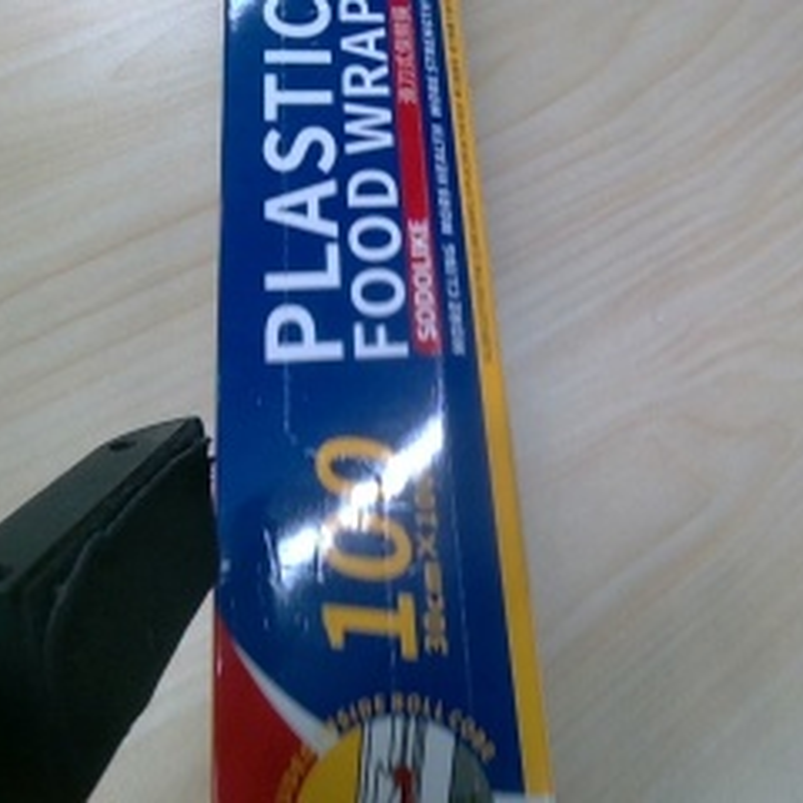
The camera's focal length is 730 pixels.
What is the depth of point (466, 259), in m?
0.137
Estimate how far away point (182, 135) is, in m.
0.199
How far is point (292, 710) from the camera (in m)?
0.107
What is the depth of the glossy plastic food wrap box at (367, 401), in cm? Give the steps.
Actual size ≈ 4.9 cm
Endpoints: (219, 401), (503, 401)
Apparent size = 503 − 219 = 284 px
Distance = focal length × actual size ÷ apparent size = 730 × 4.9 ÷ 284 = 12.6 cm
